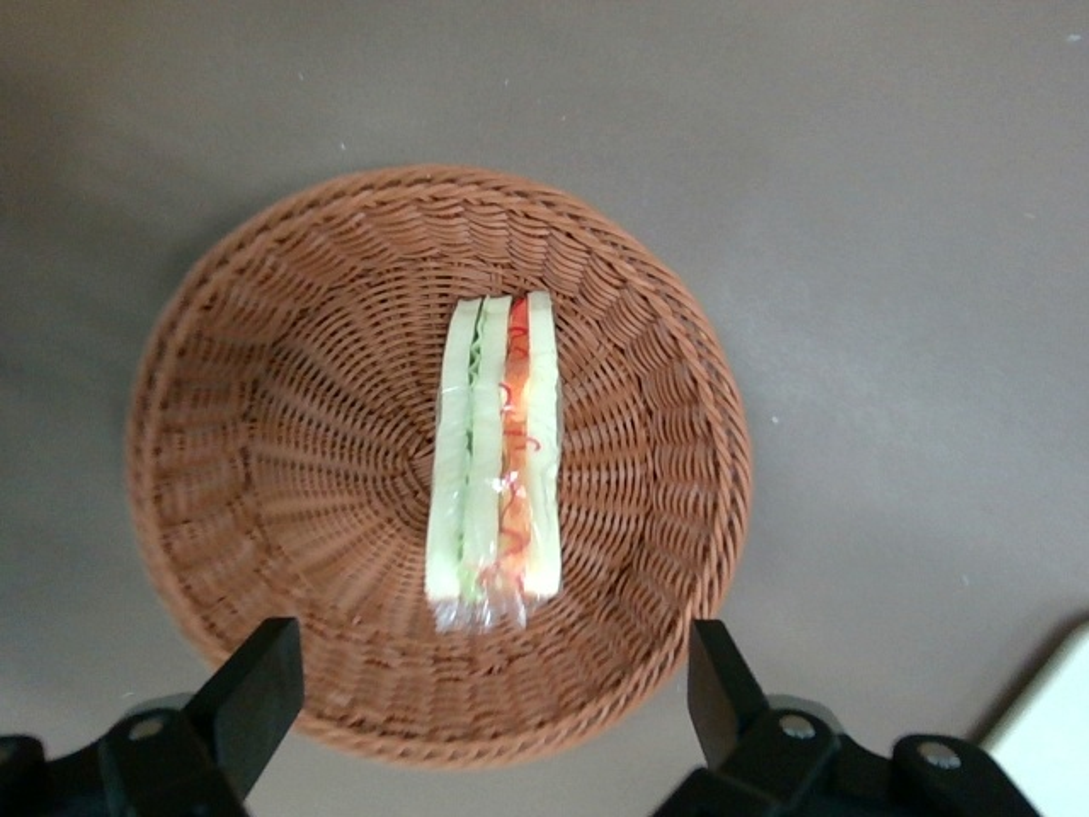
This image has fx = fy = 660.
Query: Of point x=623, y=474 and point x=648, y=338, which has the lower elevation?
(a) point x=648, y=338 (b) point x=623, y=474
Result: (b)
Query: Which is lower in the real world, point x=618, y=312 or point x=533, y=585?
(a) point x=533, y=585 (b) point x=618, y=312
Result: (b)
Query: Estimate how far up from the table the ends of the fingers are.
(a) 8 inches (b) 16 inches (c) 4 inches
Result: (a)
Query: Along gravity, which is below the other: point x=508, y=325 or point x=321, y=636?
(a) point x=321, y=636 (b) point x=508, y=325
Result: (a)
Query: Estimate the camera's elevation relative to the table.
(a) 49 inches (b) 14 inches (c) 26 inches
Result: (b)
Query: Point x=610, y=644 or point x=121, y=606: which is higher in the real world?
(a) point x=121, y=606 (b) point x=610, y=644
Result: (b)
